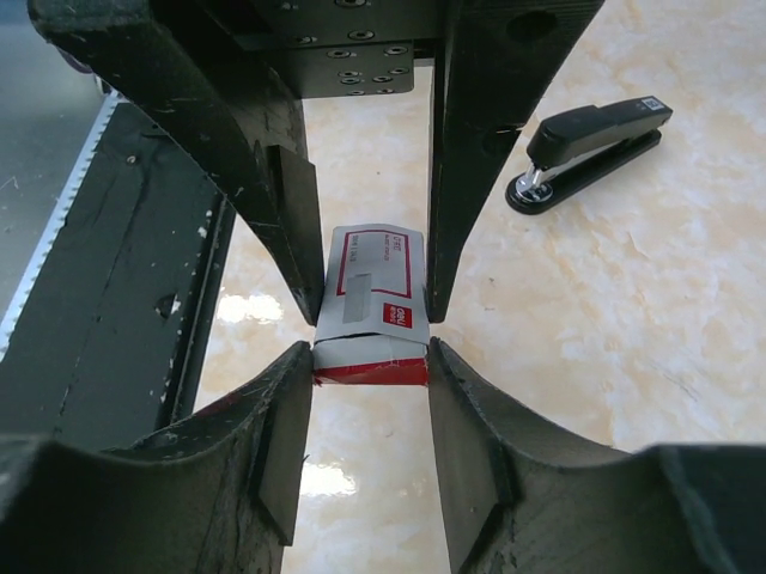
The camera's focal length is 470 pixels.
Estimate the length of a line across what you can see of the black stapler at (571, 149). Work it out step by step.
Actual size ~ 14.1 cm
Endpoints: (507, 187), (656, 99)
Apparent size = sqrt((656 - 507)**2 + (187 - 99)**2) = 173 px
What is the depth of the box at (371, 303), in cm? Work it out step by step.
Actual size ~ 3.5 cm
Endpoints: (322, 303), (424, 305)
Apparent size = sqrt((424 - 322)**2 + (305 - 303)**2) = 102 px
Depth = focal length * actual size / apparent size = 470 * 3.5 / 102 = 16.1 cm
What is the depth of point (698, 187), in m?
0.376
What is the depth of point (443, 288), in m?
0.150
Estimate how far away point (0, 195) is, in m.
0.379
